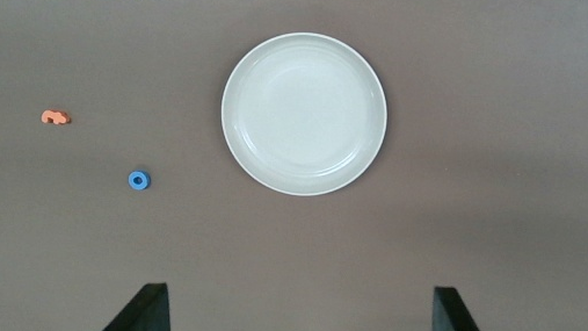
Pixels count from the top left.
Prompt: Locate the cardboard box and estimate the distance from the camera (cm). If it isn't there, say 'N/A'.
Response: N/A

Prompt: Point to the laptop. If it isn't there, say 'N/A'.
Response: N/A

